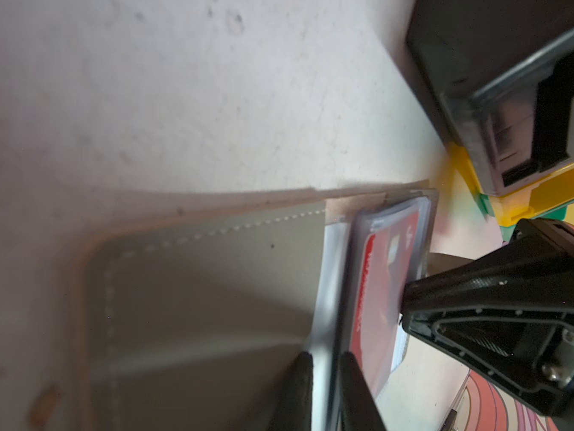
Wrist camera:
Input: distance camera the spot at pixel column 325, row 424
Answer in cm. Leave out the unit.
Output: 11.8
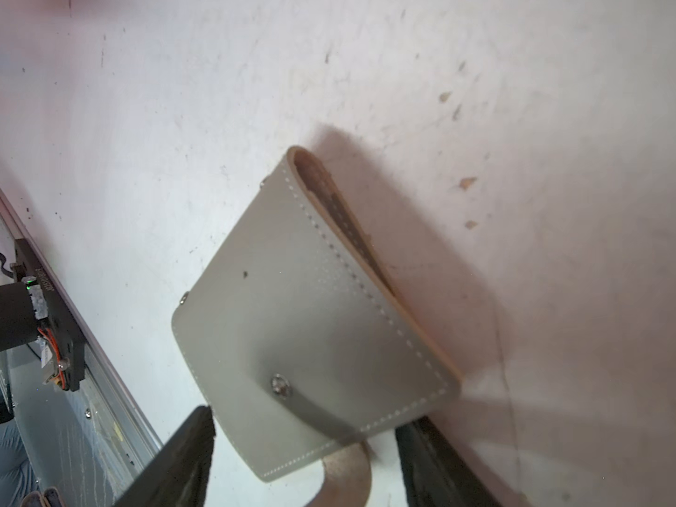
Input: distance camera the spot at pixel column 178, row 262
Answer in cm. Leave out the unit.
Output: 15.7
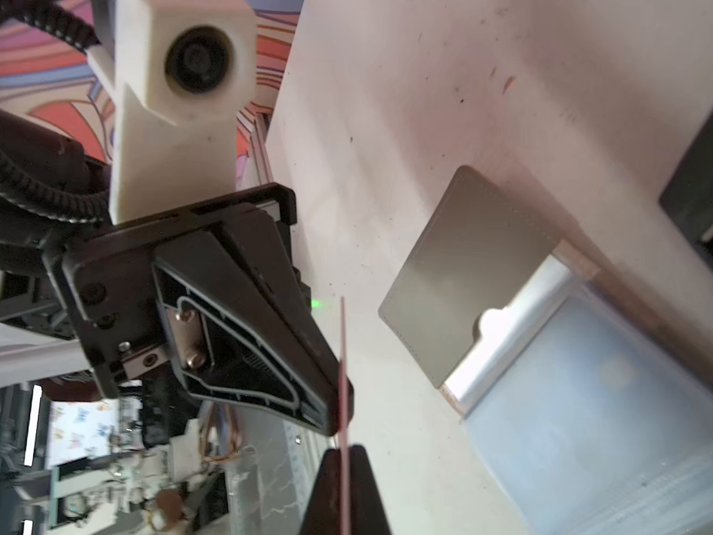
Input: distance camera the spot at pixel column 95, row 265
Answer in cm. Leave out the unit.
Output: 11.5
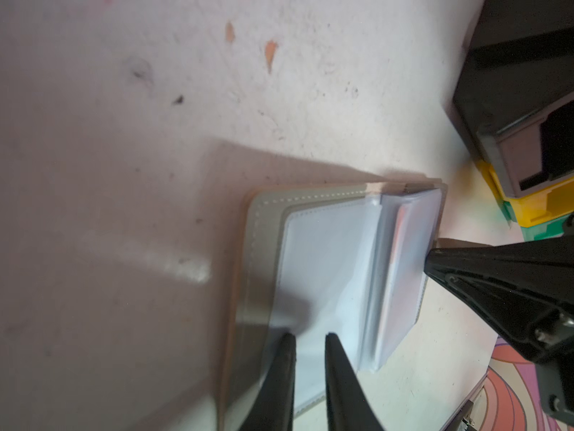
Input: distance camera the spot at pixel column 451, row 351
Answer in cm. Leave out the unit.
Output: 29.5
